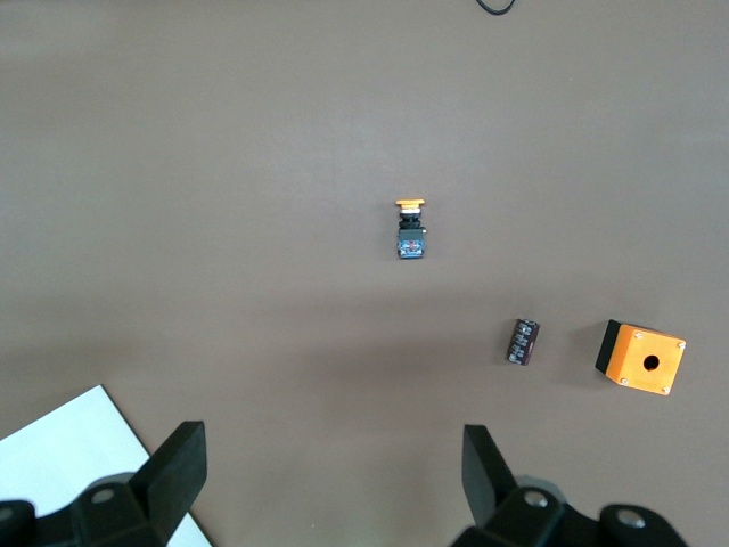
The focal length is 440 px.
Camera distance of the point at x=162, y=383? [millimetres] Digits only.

670

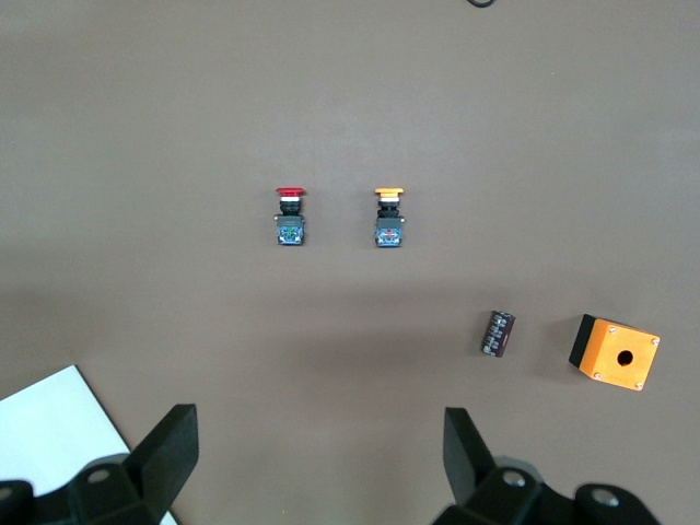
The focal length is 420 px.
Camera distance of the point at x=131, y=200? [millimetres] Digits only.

609

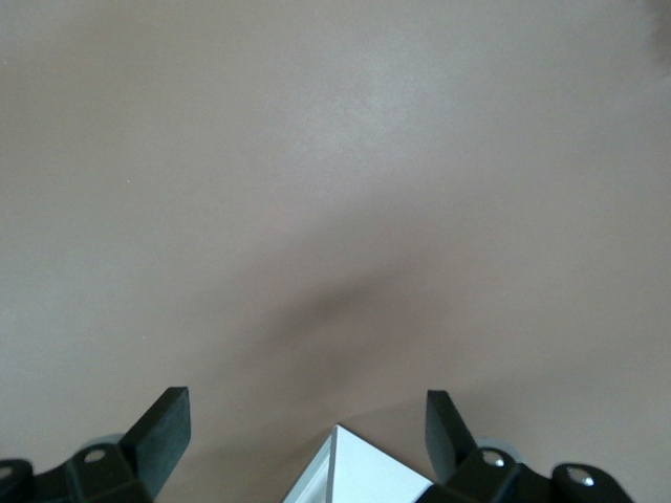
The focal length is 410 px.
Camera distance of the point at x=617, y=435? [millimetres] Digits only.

435

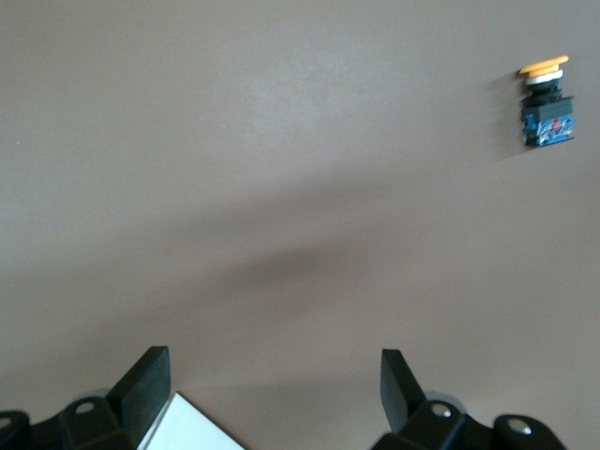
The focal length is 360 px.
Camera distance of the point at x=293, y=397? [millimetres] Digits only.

451

